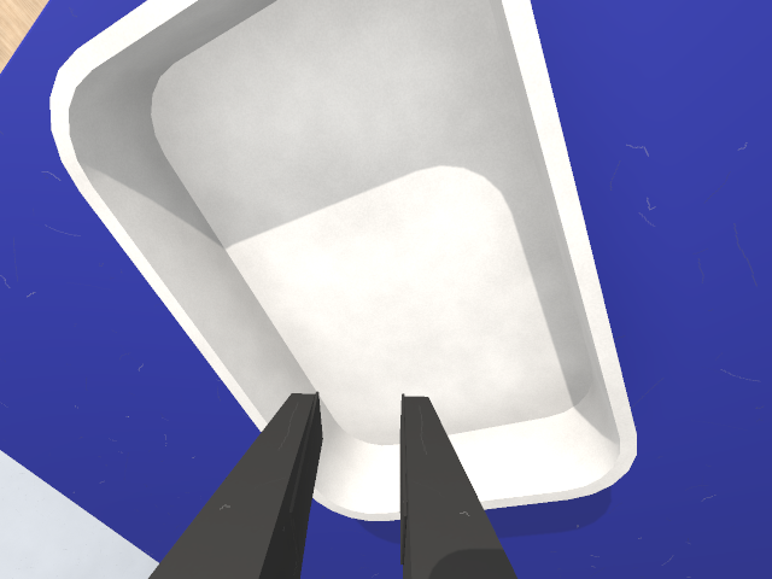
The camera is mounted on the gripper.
What lateral correction lines the TCP up with pixel x=173, y=458?
Answer: Left by 14.8 centimetres.
Along the tool's pointing axis, how far past the tip is the tray located at x=362, y=228?
Answer: 10.1 centimetres.
on the wrist cam picture how far up or down is the tray located at x=362, y=228 from where the fingers aim
Answer: Up by 0.9 centimetres.
Robot, how far up or down in your own frame do you need to shift to line up with pixel x=370, y=50?
Answer: Up by 7.9 centimetres.
From what the wrist cam shows, up or down to be dead-on pixel x=173, y=458?
Answer: Down.
How far away does pixel x=373, y=198 sit from the point where this was shot?
Answer: 18.5 centimetres.
How far into the scene is pixel x=173, y=458, counting from the camera?
Answer: 30.8 centimetres.
